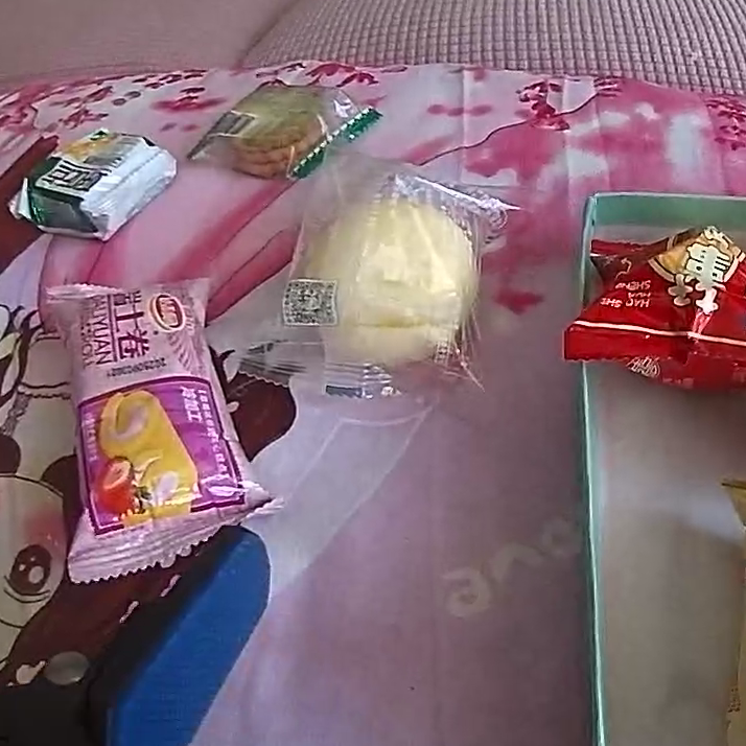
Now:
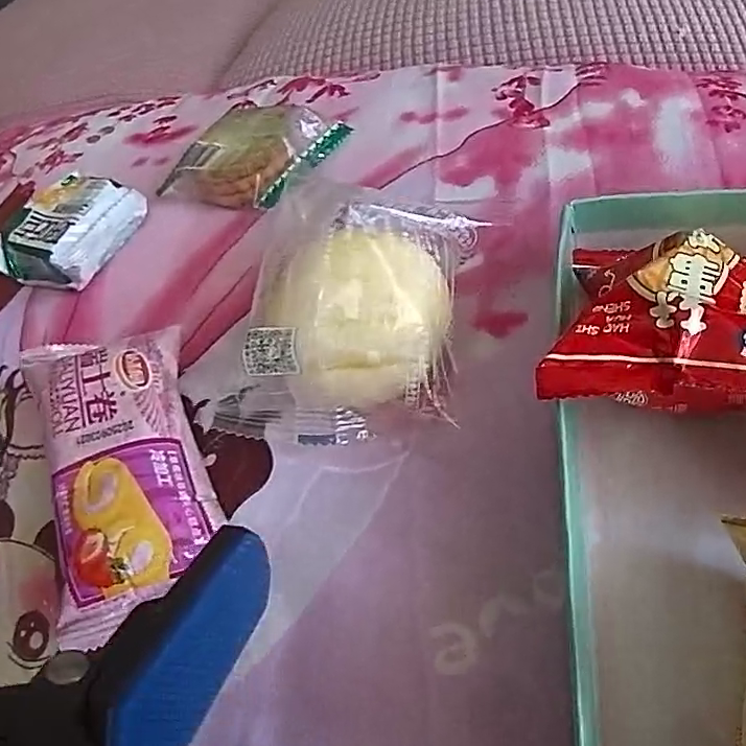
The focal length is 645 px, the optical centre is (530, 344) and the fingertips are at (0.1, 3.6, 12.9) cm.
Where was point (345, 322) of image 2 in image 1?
[385, 281]
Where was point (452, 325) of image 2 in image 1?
[478, 297]
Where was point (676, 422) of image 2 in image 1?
[684, 397]
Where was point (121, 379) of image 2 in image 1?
[155, 320]
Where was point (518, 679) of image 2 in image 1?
[528, 623]
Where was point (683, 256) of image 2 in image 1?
[699, 246]
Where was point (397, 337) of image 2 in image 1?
[432, 300]
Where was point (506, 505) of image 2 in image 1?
[522, 463]
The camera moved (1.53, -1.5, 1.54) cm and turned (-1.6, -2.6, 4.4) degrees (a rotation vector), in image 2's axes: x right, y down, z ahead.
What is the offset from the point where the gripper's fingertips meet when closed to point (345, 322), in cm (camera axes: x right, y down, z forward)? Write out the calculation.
Match in image 1: (385, 281)
Lens distortion: small
Without the rotation = (385, 281) rotated by (1.6, 2.6, -4.4) degrees = (410, 274)
Disparity in x = 410 - 345 = 65 px
Pixels from centre = 410 - 530 = -120 px
Depth = (focal length * move right - pixels from centre * move ahead) / disparity = (645 * 1.53 - (-120) * 1.54) / 65 = (986.85 - (-184.8)) / 65 = 1171.65 / 65 = 18.0 cm
Right of the camera = (x - centre x) * depth / focal length = (345 - 530) * 18.0 / 645 = -5.2 cm
Down from the camera = (y - centre y) * depth / focal length = (322 - 344) * 18.0 / 645 = -0.6 cm
From the fingertips = (right, down, depth) - fingertips = (-5.2, -0.6, 18.0) - (0.1, 3.6, 12.9) = (-5.3, -4.2, 5.1) cm
Would the fingertips close on that exact spot? no
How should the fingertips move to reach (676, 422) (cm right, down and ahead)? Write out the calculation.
Match in image 1: (684, 397)
Lens distortion: small
Without the rotation = (684, 397) rotated by (1.6, 2.6, -4.4) degrees = (718, 366)
Disparity in y = 366 - 422 = -56 px
Pixels from centre = 366 - 344 = 22 px
Depth = (focal length * move down - pixels from centre * move ahead) / disparity = (645 * (-1.5) - 22 * 1.54) / (-56) = (-967.5 - 33.88) / (-56) = -1001.38 / (-56) = 17.9 cm
Right of the camera ≈ 4.2 cm
Down from the camera ≈ 2.2 cm
From the fingertips = (right, down, depth) - fingertips = (4.2, 2.2, 17.9) - (0.1, 3.6, 12.9) = (4.1, -1.4, 5.0) cm
Would the fingertips close on that exact spot? no
